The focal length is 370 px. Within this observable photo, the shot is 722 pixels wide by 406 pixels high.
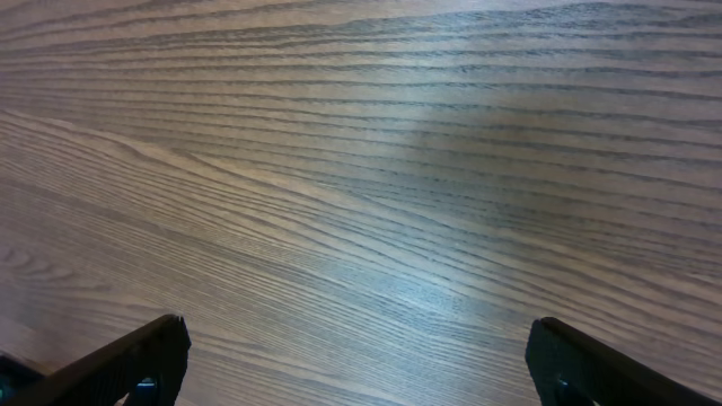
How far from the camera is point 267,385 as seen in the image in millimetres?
338

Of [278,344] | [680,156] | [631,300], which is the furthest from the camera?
[278,344]

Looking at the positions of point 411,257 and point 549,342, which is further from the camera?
point 411,257

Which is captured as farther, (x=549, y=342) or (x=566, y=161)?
(x=566, y=161)

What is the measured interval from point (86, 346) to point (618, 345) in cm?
53.0

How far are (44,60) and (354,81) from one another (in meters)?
0.267

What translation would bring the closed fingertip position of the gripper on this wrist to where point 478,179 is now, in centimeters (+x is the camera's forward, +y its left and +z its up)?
(11.5, -7.0, 4.7)

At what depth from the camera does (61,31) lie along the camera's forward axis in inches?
10.88

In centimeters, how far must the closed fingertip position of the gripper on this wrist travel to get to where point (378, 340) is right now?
19.4

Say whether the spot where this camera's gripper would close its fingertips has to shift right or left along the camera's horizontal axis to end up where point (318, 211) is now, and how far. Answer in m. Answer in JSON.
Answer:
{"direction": "left", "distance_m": 0.027}

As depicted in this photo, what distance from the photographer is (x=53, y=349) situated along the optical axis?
1.505 ft

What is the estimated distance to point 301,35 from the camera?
216 mm

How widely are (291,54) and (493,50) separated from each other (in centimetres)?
11.6

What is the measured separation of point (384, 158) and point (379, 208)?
3.3 cm

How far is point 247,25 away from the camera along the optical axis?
225 millimetres

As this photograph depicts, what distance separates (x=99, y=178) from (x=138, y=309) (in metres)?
0.138

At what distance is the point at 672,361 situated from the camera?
0.682ft

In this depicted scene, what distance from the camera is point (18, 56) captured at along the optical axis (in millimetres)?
301

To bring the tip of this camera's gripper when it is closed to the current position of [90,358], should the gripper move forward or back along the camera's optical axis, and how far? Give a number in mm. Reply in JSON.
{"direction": "back", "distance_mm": 26}

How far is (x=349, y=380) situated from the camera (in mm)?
300

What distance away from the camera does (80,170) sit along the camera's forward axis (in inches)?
12.75

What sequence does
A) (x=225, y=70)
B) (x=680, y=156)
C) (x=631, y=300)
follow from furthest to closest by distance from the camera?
(x=225, y=70) > (x=631, y=300) > (x=680, y=156)

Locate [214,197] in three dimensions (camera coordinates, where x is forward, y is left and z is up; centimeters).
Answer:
(28.2, 11.0, 0.3)

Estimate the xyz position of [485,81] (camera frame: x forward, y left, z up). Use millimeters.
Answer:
(191, -67, 63)

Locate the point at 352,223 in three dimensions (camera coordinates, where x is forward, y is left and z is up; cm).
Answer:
(24.8, 0.3, -1.5)

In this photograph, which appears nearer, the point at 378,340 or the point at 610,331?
the point at 610,331

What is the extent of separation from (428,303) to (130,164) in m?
0.261
